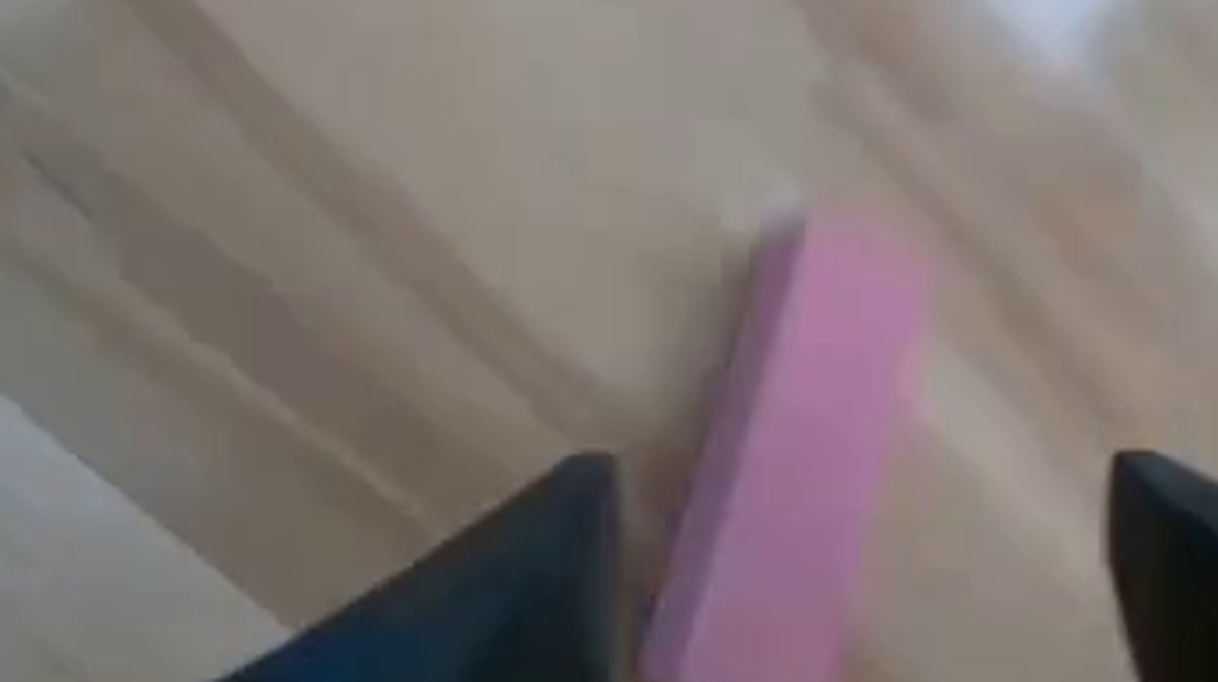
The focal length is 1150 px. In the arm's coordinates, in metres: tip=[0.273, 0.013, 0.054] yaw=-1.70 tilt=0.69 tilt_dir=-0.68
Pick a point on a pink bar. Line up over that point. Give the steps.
Pink bar: pixel (754, 610)
Where the gripper would land: (652, 517)
Offset right in the picture ≈ 0.014 m
Offset up in the picture ≈ -0.013 m
Picture right, in the arm's axes = (cos(yaw), sin(yaw)) = (cos(-1.70), sin(-1.70)) = (-0.129, -0.992)
Picture up, in the arm's axes = (-sin(yaw), cos(yaw)) = (0.992, -0.129)
Move = offset right × picture right + offset up × picture up = 0.014 × (-0.129, -0.992) + (-0.013) × (0.992, -0.129) = (-0.015, -0.012) m
New position = tip + move = (0.273, 0.013) + (-0.015, -0.012) = (0.258, 0.001) m
Length of the move = √((-0.015)² + (-0.012)²) = 0.019 m
Lined up to begin with (within 0.02 m)? 0.019 < 0.02, so yes
